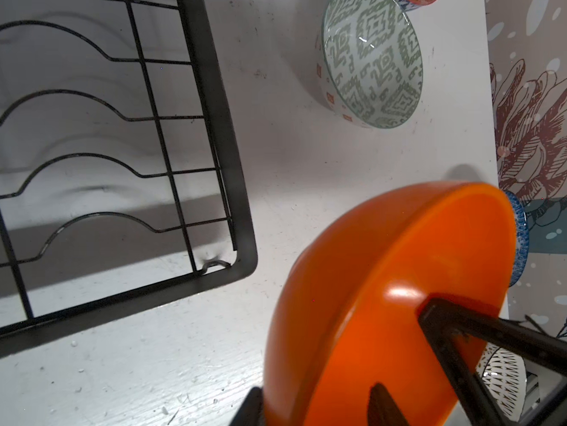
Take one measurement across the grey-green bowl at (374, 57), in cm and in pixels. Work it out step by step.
True size ≈ 10.1 cm
Edges: (321, 50), (421, 60)
Apparent size = √((421 - 321)² + (60 - 50)²) = 100 px
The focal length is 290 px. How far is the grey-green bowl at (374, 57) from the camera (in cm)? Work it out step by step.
Distance from the camera = focal length × true size / apparent size = 290 × 10.1 / 100 = 29.3 cm
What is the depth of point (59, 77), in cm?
18.3
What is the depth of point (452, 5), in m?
0.404
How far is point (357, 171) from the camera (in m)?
0.317
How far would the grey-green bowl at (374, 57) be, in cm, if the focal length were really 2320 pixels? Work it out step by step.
Distance from the camera = focal length × true size / apparent size = 2320 × 10.1 / 100 = 234.3 cm
